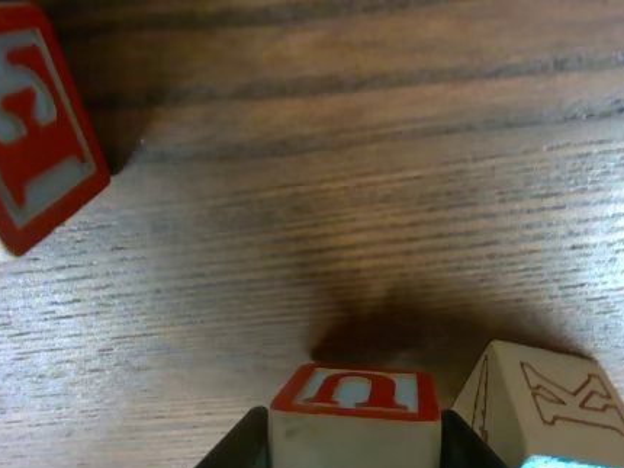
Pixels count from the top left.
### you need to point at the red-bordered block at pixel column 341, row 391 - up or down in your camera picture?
Up.

